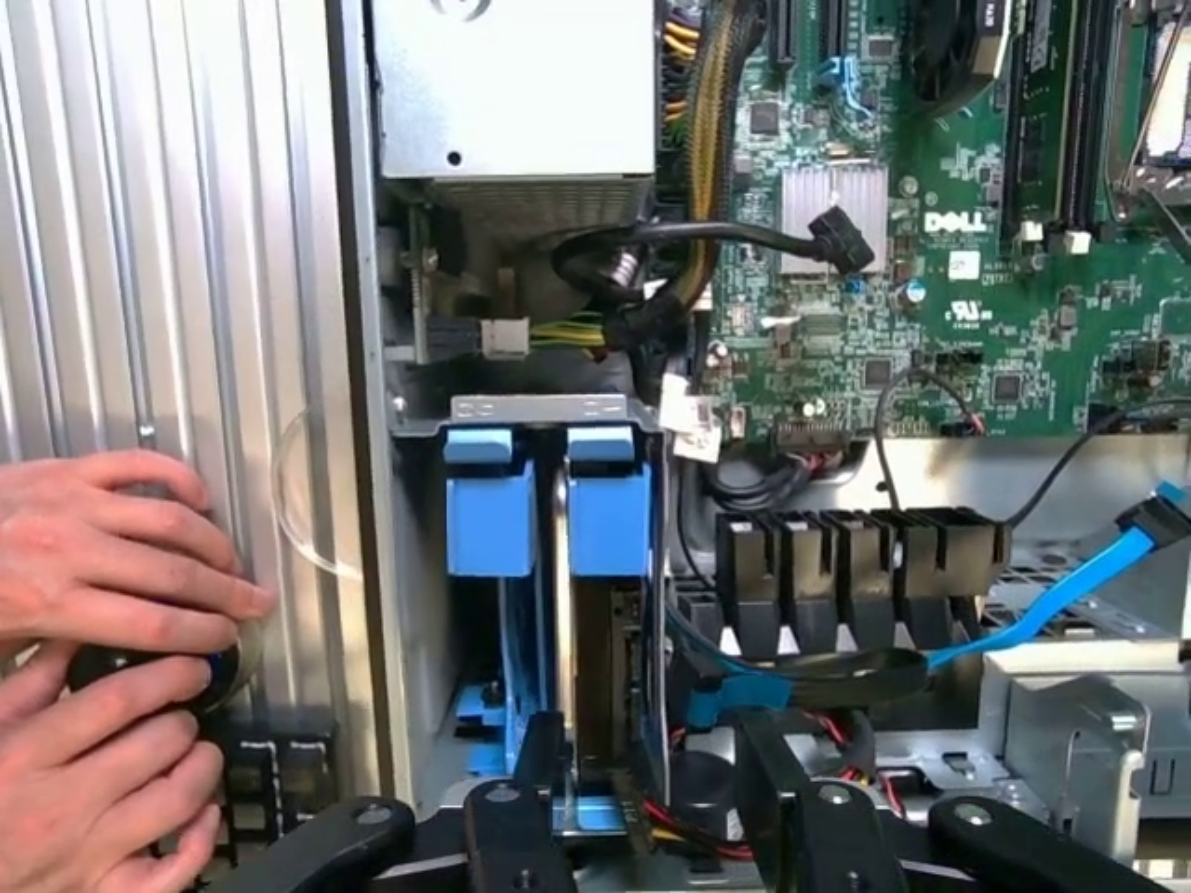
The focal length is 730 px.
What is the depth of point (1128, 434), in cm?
32.9
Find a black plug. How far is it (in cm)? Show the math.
Position in the image: (845, 250)
Edge pixels: (820, 214), (860, 270)
Size in the image = sqrt((860 - 820)^2 + (270 - 214)^2) = 69 px
Real size ≈ 2.4 cm
Distance = focal length * real size / size in the image = 730 * 2.4 / 69 = 25.4 cm
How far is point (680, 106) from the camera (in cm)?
27.7
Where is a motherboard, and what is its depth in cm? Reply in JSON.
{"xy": [1011, 283], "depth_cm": 31.8}
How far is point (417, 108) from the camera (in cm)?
16.5
